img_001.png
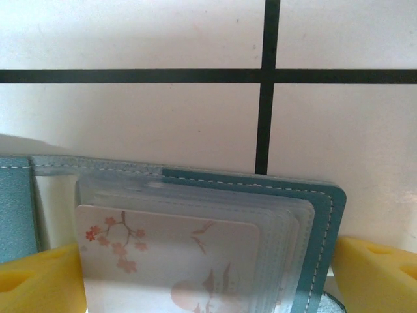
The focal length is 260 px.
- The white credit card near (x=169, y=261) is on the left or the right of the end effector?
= left
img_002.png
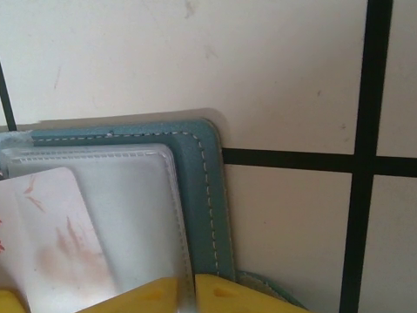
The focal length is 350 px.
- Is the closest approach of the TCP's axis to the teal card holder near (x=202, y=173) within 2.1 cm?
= No
